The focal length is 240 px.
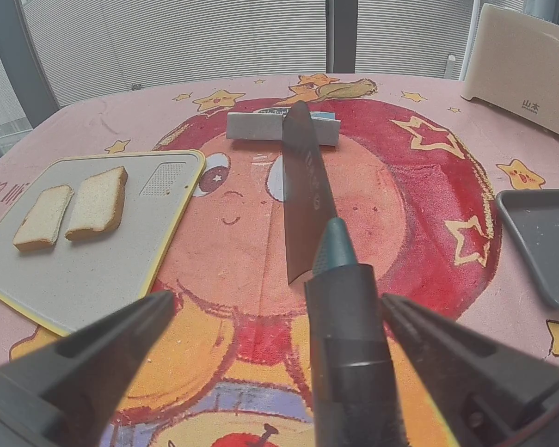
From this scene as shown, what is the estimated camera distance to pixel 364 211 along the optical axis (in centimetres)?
18.0

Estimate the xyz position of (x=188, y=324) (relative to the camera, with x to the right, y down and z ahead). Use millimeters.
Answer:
(-52, 61, 136)

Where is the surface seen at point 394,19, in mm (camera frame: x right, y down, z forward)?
(358, -600, 522)

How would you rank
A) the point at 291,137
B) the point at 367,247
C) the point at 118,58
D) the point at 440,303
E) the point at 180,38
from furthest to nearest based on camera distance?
the point at 118,58, the point at 180,38, the point at 291,137, the point at 367,247, the point at 440,303

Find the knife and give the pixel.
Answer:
(305, 192)

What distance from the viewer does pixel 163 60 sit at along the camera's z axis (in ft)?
2.46

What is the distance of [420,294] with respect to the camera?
0.14 metres

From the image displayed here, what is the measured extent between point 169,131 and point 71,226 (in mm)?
177

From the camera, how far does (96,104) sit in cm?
42.2

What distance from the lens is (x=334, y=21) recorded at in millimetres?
499

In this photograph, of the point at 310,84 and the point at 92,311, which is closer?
the point at 92,311

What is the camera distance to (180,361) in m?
0.12

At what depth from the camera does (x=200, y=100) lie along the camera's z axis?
1.155 ft

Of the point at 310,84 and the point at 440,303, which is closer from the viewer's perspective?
the point at 440,303

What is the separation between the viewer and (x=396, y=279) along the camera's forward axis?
0.14m

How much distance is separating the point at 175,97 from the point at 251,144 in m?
0.24

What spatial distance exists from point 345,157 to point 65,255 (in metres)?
0.27

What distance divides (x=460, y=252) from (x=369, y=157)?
0.12 metres
